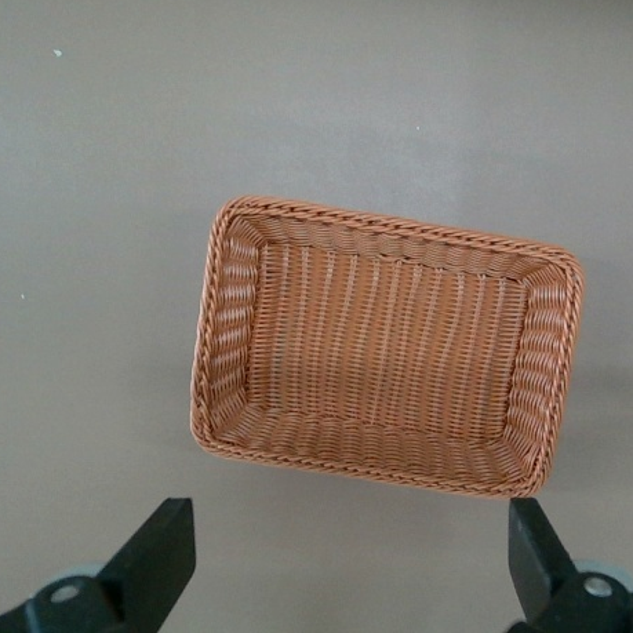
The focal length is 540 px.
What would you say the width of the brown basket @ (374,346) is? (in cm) 34.4 cm
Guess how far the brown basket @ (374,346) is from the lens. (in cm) 56.2 cm
